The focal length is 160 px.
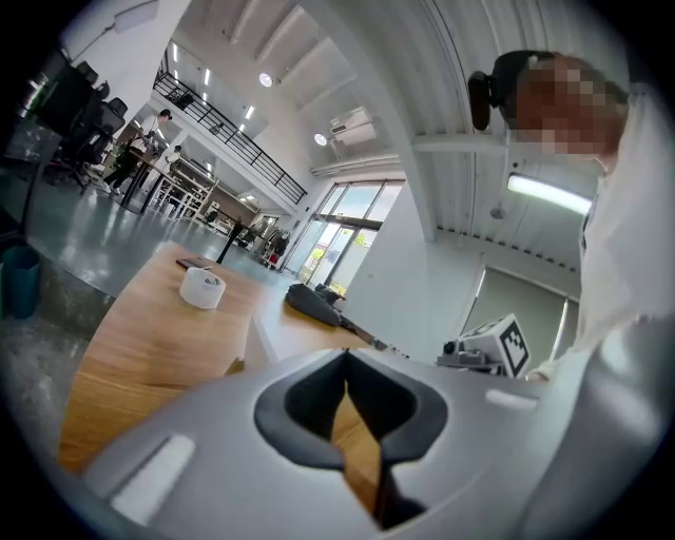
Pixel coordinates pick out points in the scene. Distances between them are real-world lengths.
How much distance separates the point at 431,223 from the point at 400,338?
218.6 cm

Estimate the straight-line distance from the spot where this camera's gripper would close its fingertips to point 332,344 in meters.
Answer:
0.560

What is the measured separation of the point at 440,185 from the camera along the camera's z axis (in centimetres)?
195.0

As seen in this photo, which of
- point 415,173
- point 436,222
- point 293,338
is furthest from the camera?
point 436,222

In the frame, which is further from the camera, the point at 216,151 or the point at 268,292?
the point at 216,151

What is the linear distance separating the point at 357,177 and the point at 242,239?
5.034 m

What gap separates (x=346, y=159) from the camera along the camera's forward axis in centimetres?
528.6

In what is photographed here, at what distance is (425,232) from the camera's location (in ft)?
9.439

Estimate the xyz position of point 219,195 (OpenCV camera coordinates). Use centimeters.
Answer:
(-458.7, -283.6, 486.2)

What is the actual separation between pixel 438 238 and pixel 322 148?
18.688 feet

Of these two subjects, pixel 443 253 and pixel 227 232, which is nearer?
pixel 443 253

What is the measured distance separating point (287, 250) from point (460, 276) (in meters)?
5.168

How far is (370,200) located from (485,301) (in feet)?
13.869

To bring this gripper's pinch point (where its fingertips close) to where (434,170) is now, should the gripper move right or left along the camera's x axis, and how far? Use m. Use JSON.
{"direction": "right", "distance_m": 1.261}

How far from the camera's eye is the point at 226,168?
14.334 ft

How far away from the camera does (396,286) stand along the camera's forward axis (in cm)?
314.2

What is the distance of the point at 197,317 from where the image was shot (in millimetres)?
272

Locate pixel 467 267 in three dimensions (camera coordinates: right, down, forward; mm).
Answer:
(2340, -53, 2487)

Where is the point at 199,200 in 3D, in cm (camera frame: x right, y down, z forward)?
(-479.7, -236.4, 411.3)

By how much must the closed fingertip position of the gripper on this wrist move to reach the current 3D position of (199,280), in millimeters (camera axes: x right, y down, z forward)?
(-346, -30, 199)

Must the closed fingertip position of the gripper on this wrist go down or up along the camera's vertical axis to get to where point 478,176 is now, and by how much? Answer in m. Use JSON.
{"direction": "up", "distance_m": 1.210}

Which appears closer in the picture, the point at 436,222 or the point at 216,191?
the point at 436,222

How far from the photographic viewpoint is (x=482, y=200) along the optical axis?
5.546ft

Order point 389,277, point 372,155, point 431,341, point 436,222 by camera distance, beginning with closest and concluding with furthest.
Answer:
point 431,341 < point 436,222 < point 389,277 < point 372,155

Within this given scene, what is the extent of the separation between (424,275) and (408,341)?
127.6 cm

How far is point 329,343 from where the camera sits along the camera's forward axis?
0.604 m

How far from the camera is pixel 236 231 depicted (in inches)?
61.83
